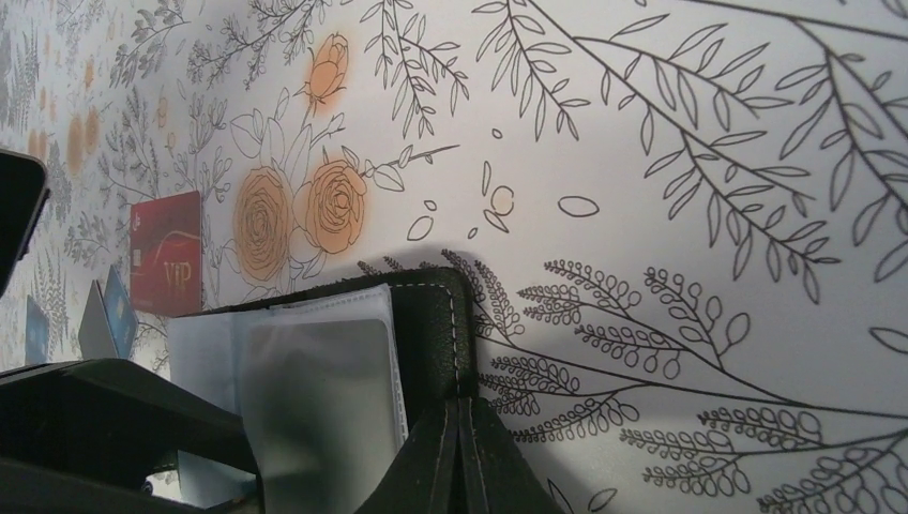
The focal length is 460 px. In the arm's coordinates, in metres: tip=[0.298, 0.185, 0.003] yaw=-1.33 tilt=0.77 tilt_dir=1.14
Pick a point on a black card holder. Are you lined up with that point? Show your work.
Black card holder: pixel (429, 289)
Where the gripper would land, going straight down: (475, 420)
Error right in the image ≈ -0.010 m
Error up in the image ≈ 0.027 m
Image right, in the arm's axes = (cos(yaw), sin(yaw)) = (cos(-1.33), sin(-1.33)) = (0.238, -0.971)
Image up, in the arm's axes = (-sin(yaw), cos(yaw)) = (0.971, 0.238)
Move = error right × image right + error up × image up = -0.010 × (0.238, -0.971) + 0.027 × (0.971, 0.238) = (0.024, 0.016) m
New position = tip + move = (0.298, 0.185) + (0.024, 0.016) = (0.322, 0.201) m
Distance to move = √(0.024² + 0.016²) = 0.029 m
Lined up (within 0.02 m)? 0.029 ≥ 0.02, so no
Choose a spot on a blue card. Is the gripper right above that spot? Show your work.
Blue card: pixel (121, 315)
Where the gripper would land, going straight down: (475, 420)
Error right in the image ≈ -0.238 m
Error up in the image ≈ 0.007 m
Image right, in the arm's axes = (cos(yaw), sin(yaw)) = (cos(-1.33), sin(-1.33)) = (0.238, -0.971)
Image up, in the arm's axes = (-sin(yaw), cos(yaw)) = (0.971, 0.238)
Move = error right × image right + error up × image up = -0.238 × (0.238, -0.971) + 0.007 × (0.971, 0.238) = (-0.050, 0.233) m
New position = tip + move = (0.298, 0.185) + (-0.050, 0.233) = (0.248, 0.418) m
Distance to move = √((-0.050)² + 0.233²) = 0.238 m
Lined up (within 0.02 m)? 0.238 ≥ 0.02, so no
